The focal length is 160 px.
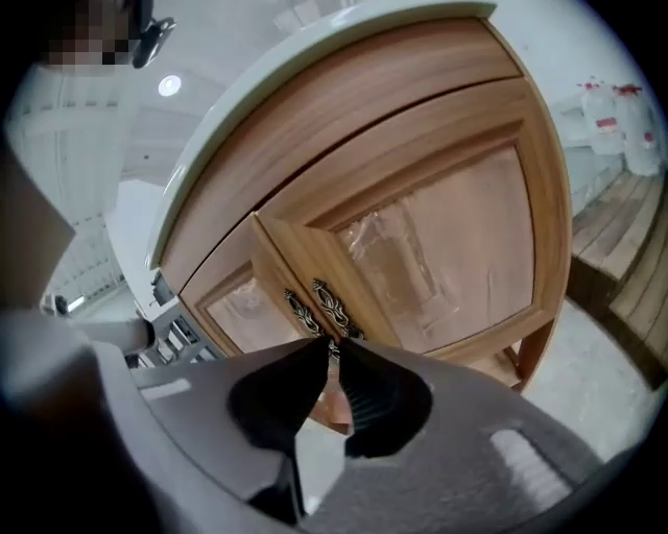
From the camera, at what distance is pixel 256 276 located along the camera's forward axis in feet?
0.45

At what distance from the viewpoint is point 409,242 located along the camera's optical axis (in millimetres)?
104

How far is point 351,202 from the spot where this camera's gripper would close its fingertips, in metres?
0.09

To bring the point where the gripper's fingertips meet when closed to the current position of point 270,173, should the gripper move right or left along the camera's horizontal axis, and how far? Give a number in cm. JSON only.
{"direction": "left", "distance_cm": 3.7}

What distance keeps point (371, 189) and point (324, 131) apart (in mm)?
46

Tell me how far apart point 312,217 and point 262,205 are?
0.04 metres

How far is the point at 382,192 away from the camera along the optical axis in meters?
0.09

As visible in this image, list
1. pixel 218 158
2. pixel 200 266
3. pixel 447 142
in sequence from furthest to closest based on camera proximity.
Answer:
pixel 200 266 > pixel 218 158 > pixel 447 142

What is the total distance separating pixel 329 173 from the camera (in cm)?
9.2

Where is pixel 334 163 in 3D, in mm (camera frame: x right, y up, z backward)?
(0, 60, -89)

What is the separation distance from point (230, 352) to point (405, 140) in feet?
1.20

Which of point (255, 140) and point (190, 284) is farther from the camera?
point (190, 284)

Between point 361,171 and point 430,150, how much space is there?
0.149 feet

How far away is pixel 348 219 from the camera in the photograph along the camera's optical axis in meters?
0.10

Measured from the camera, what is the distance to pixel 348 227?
0.359 ft

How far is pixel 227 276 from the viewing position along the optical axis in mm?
147

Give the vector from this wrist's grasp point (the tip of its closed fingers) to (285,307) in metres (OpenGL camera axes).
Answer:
(-0.042, 0.005, -0.041)

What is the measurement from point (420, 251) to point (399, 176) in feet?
0.18

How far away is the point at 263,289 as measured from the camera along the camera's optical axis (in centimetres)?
14.2

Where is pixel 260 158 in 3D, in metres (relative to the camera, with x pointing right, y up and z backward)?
(-0.052, 0.071, -0.092)

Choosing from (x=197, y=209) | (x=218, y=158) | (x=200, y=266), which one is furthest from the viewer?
(x=200, y=266)

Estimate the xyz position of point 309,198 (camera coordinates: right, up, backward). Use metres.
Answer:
(-0.017, 0.041, -0.101)

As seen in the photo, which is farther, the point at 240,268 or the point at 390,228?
the point at 240,268

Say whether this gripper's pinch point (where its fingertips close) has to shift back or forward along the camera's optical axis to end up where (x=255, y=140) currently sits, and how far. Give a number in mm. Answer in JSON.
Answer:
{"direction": "back", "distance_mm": 19}

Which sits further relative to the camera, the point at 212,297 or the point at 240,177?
the point at 212,297

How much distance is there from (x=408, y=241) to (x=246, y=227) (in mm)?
126

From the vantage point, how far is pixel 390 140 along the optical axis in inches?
3.05
